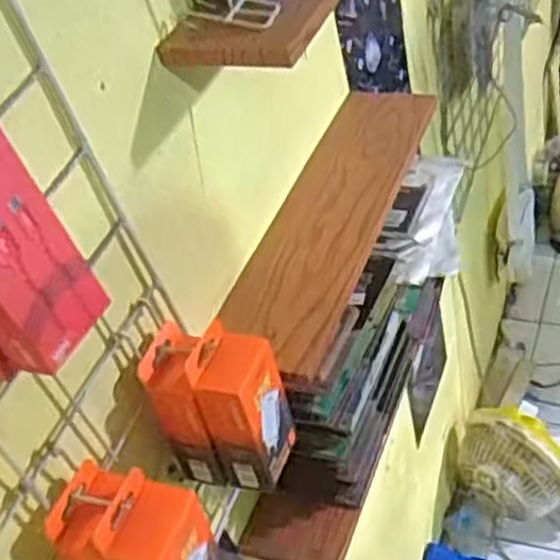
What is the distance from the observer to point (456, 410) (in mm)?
1552

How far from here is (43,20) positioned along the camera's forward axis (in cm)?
46.8

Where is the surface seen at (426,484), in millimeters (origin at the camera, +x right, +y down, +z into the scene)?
(269, 374, 1471)

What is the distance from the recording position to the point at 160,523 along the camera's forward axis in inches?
19.61

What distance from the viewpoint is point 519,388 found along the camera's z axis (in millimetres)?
1771

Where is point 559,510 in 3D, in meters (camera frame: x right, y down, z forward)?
(0.510, 0.421, 1.449)

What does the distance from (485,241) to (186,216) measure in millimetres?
1207

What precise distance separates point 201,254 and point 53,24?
0.224 metres

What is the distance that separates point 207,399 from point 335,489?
9.73 inches

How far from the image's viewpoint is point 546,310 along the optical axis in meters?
1.944

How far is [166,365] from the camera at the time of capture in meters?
0.566

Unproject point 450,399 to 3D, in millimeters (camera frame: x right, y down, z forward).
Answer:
(327, 230, 1549)

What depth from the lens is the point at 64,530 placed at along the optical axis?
1.613ft

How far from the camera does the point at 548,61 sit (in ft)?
7.028

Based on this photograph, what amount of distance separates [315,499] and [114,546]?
310mm

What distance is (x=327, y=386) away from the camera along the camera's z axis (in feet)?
2.176
